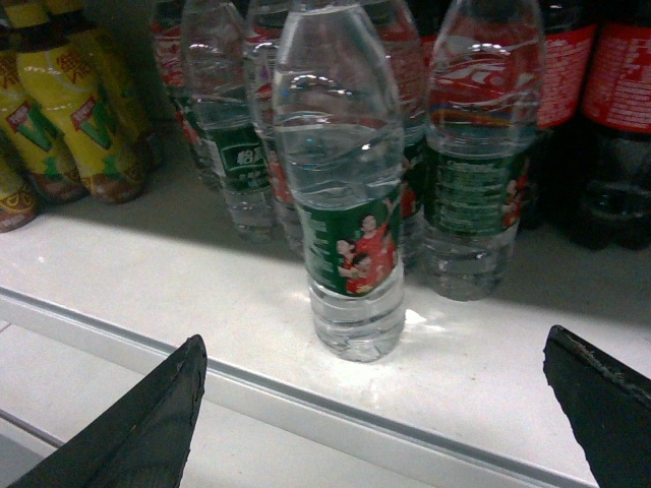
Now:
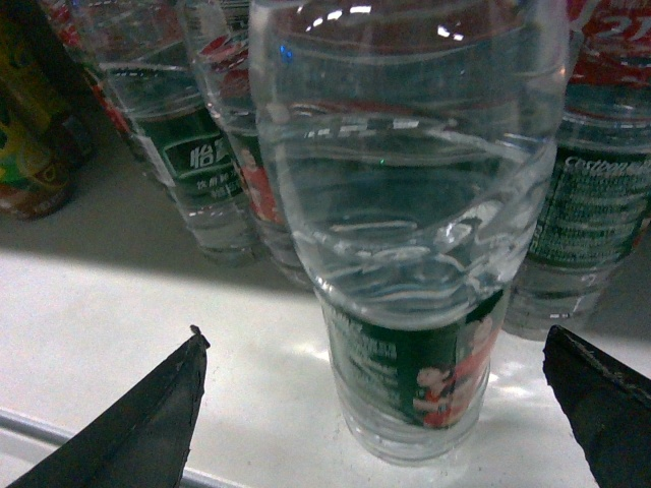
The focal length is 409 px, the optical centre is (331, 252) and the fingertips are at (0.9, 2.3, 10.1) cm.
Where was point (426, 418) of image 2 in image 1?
[347, 284]
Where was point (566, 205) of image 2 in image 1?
[453, 192]
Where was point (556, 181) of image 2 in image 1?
[445, 175]
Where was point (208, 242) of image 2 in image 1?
[241, 219]
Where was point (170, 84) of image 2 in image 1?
[232, 110]
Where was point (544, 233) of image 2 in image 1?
[445, 210]
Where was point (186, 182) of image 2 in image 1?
[233, 174]
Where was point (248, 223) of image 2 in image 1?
[270, 208]
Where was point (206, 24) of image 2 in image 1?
[259, 77]
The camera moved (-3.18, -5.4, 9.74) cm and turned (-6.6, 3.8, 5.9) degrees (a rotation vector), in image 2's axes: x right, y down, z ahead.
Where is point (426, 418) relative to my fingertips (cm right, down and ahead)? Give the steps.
Same point in image 1: (347, 284)
Lens distortion: small
With the camera's turn undone = (347, 284) rotated by (6.6, -3.8, -5.9) degrees = (321, 236)
Parallax in y = 236 - 418 = -182 px
Pixels from centre = 236 - 252 = -16 px
Depth = (focal length · move down - pixels from centre · move ahead) / parallax = (409 · (-5.4) - (-16) · 9.74) / (-182) = (-2208.6 - (-155.84)) / (-182) = -2052.76 / (-182) = 11.3 cm
Right of the camera = (x - centre x) · depth / focal length = (426 - 331) · 11.3 / 409 = 2.6 cm
Down from the camera = (y - centre y) · depth / focal length = (418 - 252) · 11.3 / 409 = 4.6 cm
From the fingertips = (right, down, depth) - fingertips = (2.6, 4.6, 11.3) - (0.9, 2.3, 10.1) = (1.7, 2.3, 1.2) cm
Would closing now pinch that exact spot? no
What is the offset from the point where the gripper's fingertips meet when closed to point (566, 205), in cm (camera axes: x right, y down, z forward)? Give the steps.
Same point in image 1: (453, 192)
Lens distortion: small
With the camera's turn undone = (453, 192) rotated by (6.6, -3.8, -5.9) degrees = (417, 133)
Parallax in x = 417 - 566 = -149 px
Pixels from centre = 417 - 331 = 86 px
Depth = (focal length · move right - pixels from centre · move ahead) / parallax = (409 · (-3.18) - 86 · 9.74) / (-149) = (-1300.62 - 837.64) / (-149) = -2138.26 / (-149) = 14.4 cm
Right of the camera = (x - centre x) · depth / focal length = (566 - 331) · 14.4 / 409 = 8.3 cm
Down from the camera = (y - centre y) · depth / focal length = (205 - 252) · 14.4 / 409 = -1.7 cm
From the fingertips = (right, down, depth) - fingertips = (8.3, -1.7, 14.4) - (0.9, 2.3, 10.1) = (7.4, -4.0, 4.3) cm
Would closing now pinch that exact spot? no
